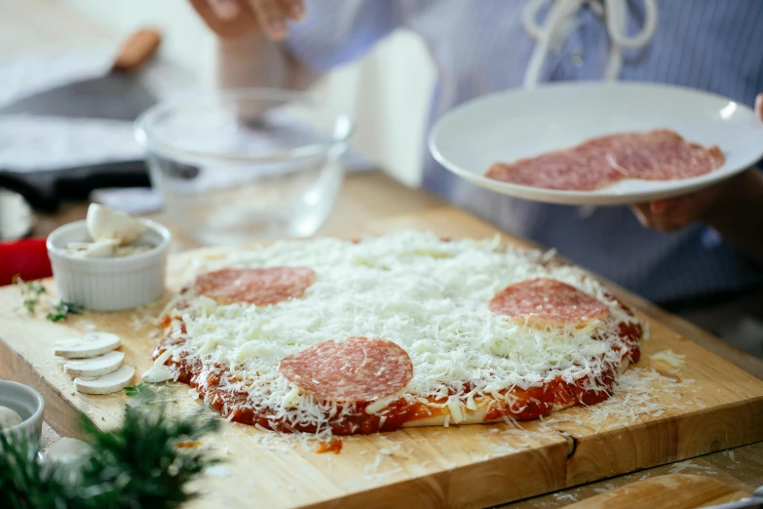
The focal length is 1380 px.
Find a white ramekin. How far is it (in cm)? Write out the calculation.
Location: (108, 271)
Opposite edges: (53, 268), (164, 272)
Size in the image = √((164 - 53)² + (272 - 268)²) = 111 px
Physical size ≈ 7.5 cm
Distance from the camera = focal length × physical size / size in the image = 1380 × 7.5 / 111 = 93.2 cm
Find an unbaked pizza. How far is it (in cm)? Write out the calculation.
Location: (396, 332)
Opposite edges: (166, 332), (641, 332)
Size in the image = 641 - 166 = 475 px
Physical size ≈ 29.6 cm
Distance from the camera = focal length × physical size / size in the image = 1380 × 29.6 / 475 = 86.0 cm
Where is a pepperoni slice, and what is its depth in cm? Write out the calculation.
Location: (349, 370)
Opposite edges: (279, 371), (412, 368)
Size in the image = √((412 - 279)² + (371 - 368)²) = 133 px
Physical size ≈ 7.9 cm
Distance from the camera = focal length × physical size / size in the image = 1380 × 7.9 / 133 = 82.0 cm
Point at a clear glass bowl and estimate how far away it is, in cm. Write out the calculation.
Location: (245, 163)
Opposite edges: (147, 159), (342, 165)
Size in the image = √((342 - 147)² + (165 - 159)²) = 195 px
Physical size ≈ 15.6 cm
Distance from the camera = focal length × physical size / size in the image = 1380 × 15.6 / 195 = 110.4 cm
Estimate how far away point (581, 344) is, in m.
0.862
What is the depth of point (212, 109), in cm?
118.8
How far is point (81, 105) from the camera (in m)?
1.394
